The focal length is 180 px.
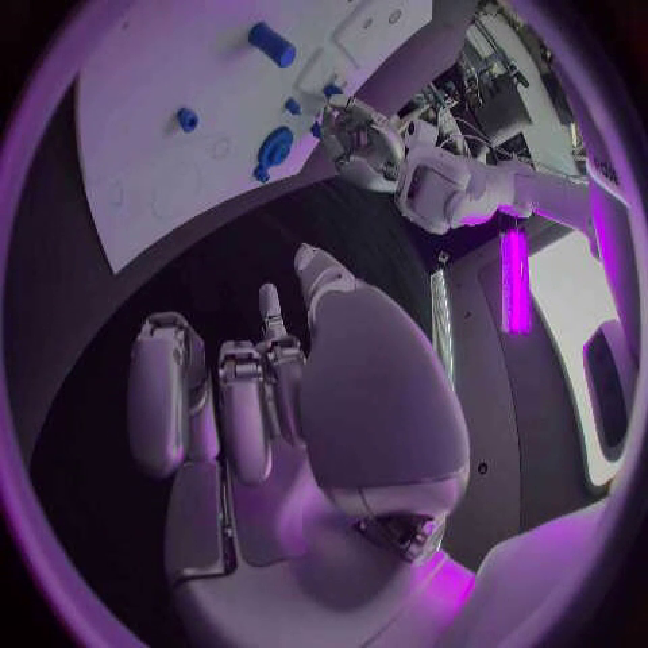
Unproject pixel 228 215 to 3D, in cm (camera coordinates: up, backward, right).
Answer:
(17.7, -31.9, -18.6)

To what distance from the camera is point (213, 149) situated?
0.466 ft

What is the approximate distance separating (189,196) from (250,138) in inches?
3.74

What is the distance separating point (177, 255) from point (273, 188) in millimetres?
259

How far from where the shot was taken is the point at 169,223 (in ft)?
0.536

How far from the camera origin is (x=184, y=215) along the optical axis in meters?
0.179

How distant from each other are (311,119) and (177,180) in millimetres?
225

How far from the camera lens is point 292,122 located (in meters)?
0.205

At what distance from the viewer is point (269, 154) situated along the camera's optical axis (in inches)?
8.53

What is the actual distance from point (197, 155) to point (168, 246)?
0.135m

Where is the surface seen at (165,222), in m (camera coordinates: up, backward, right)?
(0.096, -0.155, -0.183)

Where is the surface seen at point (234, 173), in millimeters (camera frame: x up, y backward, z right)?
(169, -205, -120)

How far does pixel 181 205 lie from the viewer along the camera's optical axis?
0.163 meters

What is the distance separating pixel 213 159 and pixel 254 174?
100mm

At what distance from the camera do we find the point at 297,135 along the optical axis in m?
0.245

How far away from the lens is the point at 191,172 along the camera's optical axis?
0.139 metres

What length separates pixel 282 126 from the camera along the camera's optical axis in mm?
198
